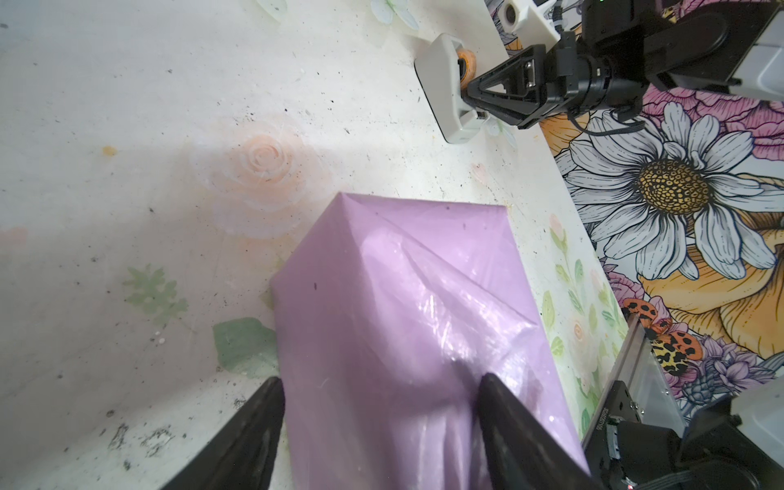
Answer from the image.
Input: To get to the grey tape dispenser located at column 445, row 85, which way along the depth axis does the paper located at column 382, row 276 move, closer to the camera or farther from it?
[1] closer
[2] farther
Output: 2
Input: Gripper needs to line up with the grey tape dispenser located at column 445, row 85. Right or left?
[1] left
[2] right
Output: 2
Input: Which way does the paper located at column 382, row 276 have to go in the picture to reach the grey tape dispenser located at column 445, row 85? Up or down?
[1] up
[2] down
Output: 1
